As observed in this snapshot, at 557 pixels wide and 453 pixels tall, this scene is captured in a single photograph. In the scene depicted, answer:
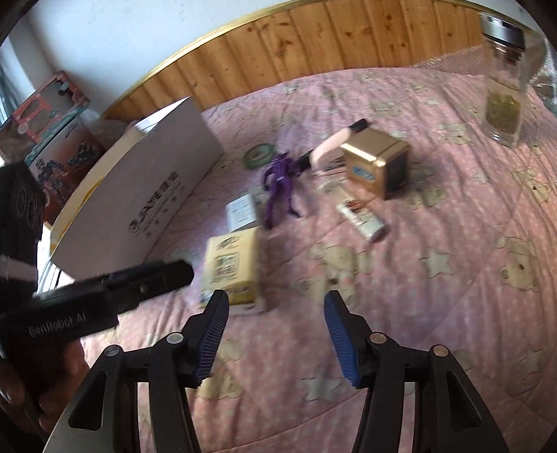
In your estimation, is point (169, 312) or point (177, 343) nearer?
point (177, 343)

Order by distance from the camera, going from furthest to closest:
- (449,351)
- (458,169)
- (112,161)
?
(112,161) > (458,169) > (449,351)

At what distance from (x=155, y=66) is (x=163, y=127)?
1.710ft

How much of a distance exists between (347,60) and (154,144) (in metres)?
0.494

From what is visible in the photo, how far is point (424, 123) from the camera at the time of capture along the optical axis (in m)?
0.243

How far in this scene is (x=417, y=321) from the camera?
124 millimetres

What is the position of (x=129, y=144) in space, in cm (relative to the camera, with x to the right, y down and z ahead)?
(-32.8, -18.6, 39.2)

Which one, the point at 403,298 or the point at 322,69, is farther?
the point at 322,69

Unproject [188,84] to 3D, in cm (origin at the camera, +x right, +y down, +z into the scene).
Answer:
(-28.2, -45.2, 56.6)

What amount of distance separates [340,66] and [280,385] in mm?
634

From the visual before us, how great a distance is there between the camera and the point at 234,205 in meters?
0.236

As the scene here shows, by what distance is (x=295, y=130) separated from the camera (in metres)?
0.329

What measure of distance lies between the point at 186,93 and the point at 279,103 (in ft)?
1.233

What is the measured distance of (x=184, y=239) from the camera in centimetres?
26.5

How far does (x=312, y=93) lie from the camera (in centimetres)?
41.1

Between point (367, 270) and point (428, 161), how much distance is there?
153 millimetres

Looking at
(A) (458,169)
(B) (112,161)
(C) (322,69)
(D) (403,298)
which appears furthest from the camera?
(C) (322,69)

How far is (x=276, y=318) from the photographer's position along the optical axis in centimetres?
16.4

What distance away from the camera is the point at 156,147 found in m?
0.258

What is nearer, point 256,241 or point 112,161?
point 256,241

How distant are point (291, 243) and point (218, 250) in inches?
2.60

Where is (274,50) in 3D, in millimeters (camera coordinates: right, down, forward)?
(-8, -458, 452)

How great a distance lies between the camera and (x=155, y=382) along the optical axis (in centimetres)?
4.9
